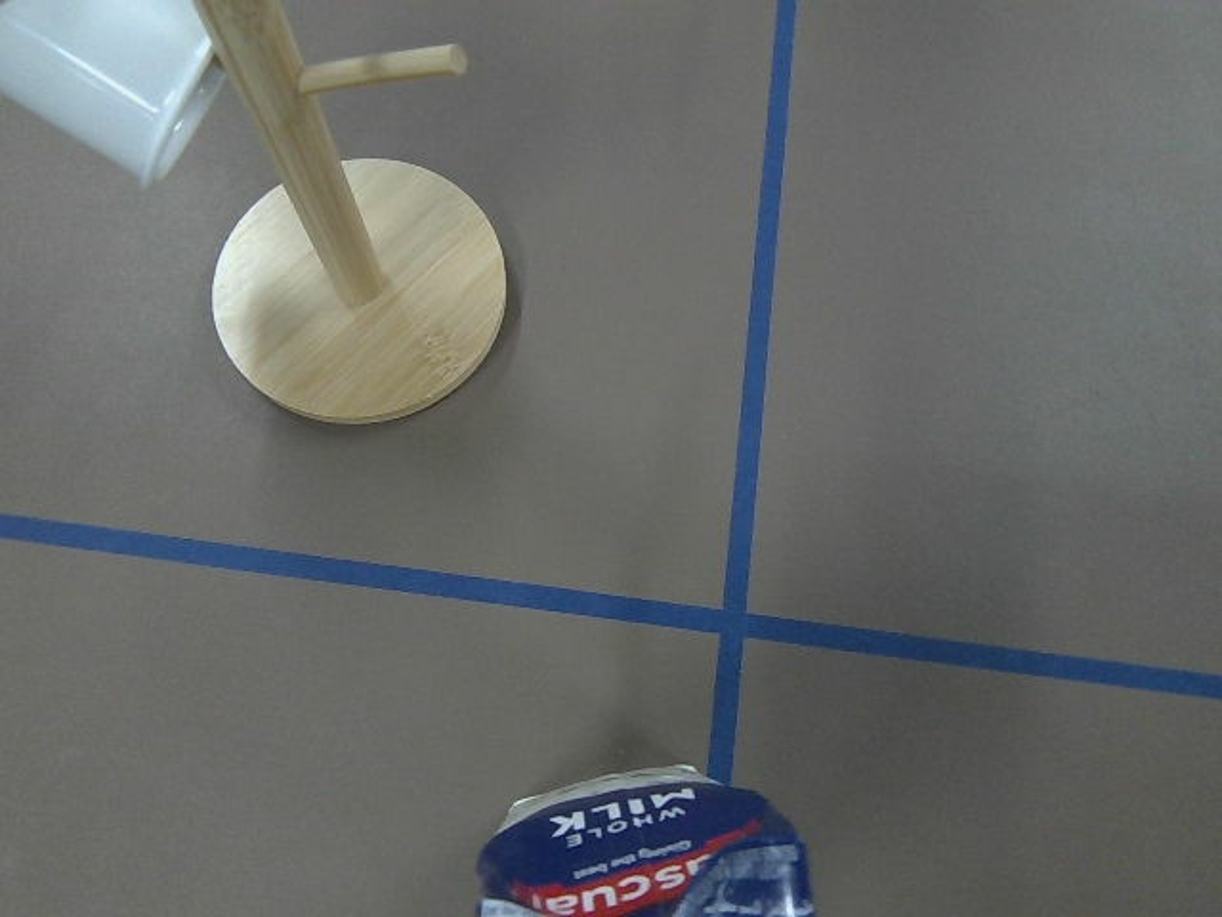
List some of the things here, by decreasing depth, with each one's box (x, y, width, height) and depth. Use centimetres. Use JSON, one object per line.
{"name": "wooden mug tree", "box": [195, 0, 311, 424], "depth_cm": 38.0}
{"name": "white mug", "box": [0, 0, 223, 185], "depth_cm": 26.0}

